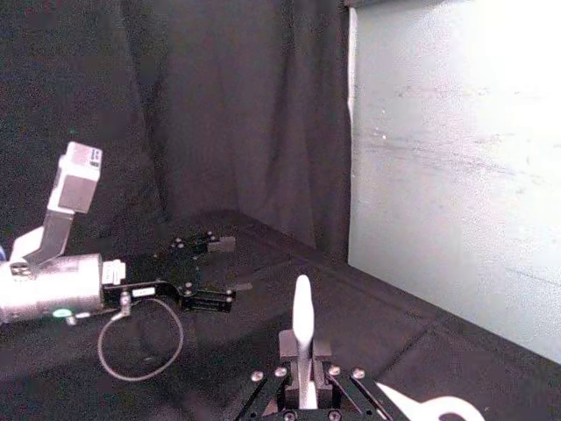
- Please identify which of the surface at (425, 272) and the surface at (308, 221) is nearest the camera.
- The surface at (425, 272)
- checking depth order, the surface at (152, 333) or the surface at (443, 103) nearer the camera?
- The surface at (152, 333)
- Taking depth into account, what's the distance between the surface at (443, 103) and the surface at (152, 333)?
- 69.6 cm
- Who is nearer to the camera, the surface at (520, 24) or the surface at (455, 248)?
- The surface at (520, 24)
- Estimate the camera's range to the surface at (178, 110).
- 78.1 cm
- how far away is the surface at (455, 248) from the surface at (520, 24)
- 44.9 cm
